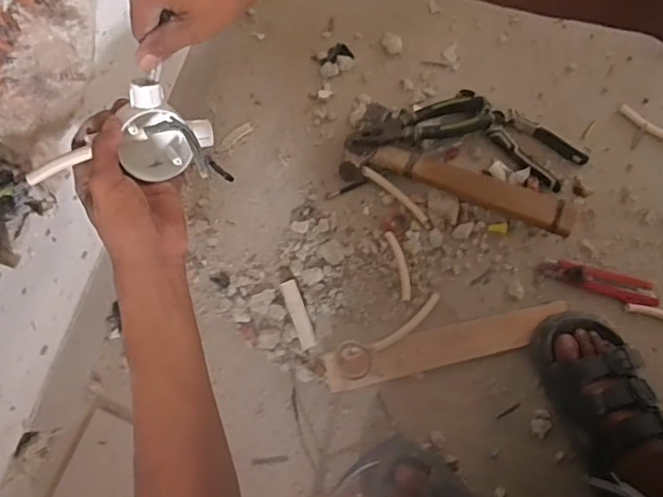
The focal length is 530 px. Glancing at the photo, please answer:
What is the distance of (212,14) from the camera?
0.36 m

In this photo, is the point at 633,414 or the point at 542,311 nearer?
the point at 633,414

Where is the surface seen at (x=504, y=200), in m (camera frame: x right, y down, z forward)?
(0.211, -0.058, 0.648)

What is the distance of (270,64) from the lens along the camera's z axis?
750 mm

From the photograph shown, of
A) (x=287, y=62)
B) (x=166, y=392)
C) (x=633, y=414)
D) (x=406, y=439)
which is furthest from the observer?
(x=287, y=62)

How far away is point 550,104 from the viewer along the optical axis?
72.8 centimetres

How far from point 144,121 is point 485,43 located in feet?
1.75

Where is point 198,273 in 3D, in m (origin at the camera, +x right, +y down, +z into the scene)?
(-0.170, 0.032, 0.680)

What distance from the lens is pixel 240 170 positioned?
27.95 inches

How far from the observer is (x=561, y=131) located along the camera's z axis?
72.3 centimetres

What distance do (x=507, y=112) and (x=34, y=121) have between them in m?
0.57

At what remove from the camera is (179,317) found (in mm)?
404

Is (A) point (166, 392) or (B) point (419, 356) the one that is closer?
(A) point (166, 392)

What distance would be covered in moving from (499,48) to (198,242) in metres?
0.51

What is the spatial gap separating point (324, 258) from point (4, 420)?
37.9 cm

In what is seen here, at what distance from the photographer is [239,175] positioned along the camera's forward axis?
70.8cm

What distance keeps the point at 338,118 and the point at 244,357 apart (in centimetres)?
34.3

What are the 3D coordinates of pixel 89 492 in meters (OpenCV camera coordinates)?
(-0.278, 0.281, 0.611)

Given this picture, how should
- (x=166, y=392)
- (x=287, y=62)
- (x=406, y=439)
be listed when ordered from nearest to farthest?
(x=166, y=392) < (x=406, y=439) < (x=287, y=62)

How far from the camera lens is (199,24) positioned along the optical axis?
1.215 feet

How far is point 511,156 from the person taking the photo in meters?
0.71

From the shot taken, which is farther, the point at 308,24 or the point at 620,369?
the point at 308,24

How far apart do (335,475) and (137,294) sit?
375mm
